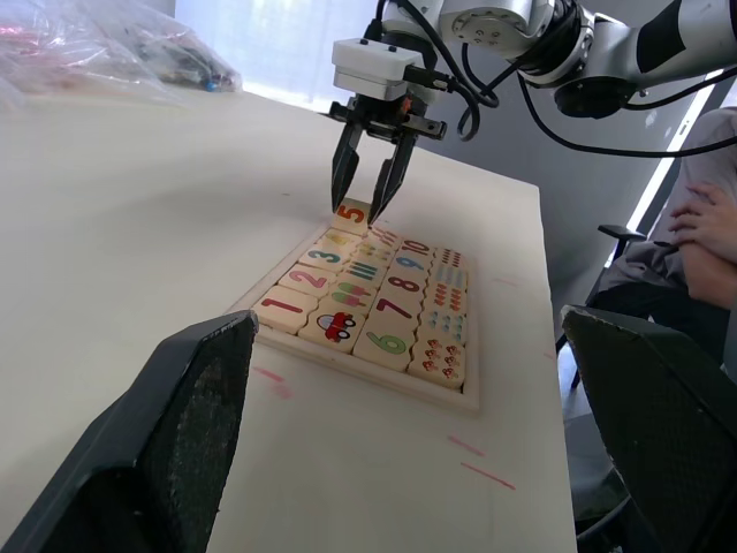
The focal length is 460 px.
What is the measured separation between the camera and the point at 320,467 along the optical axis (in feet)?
0.53

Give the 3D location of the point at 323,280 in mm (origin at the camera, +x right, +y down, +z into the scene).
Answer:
(-28, 4, 279)

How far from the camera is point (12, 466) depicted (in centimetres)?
13.1

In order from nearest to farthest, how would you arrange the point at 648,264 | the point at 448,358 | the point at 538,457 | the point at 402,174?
the point at 538,457, the point at 448,358, the point at 402,174, the point at 648,264

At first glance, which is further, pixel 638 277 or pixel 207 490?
pixel 638 277

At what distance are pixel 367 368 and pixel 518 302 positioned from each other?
0.17 m

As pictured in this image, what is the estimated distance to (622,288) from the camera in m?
1.04

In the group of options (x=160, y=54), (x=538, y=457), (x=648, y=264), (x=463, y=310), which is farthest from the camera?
(x=648, y=264)

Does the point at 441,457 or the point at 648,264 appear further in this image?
the point at 648,264

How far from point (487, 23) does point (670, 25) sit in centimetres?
15.2

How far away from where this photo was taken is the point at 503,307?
329 mm

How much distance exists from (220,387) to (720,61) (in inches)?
17.66

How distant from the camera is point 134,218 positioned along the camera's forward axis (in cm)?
28.9

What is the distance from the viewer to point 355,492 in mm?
157

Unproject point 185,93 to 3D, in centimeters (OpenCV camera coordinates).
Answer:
(-28.6, -28.2, 70.1)

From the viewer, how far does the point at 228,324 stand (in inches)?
3.38

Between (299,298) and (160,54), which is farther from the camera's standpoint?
(160,54)

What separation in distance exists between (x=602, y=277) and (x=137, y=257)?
111.7 cm

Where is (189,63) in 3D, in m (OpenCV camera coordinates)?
(-0.304, -0.356, 0.759)

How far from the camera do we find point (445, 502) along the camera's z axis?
0.16m

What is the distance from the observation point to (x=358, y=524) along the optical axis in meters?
0.15

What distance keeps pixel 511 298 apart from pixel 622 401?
0.27 m

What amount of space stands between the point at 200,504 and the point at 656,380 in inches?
2.92
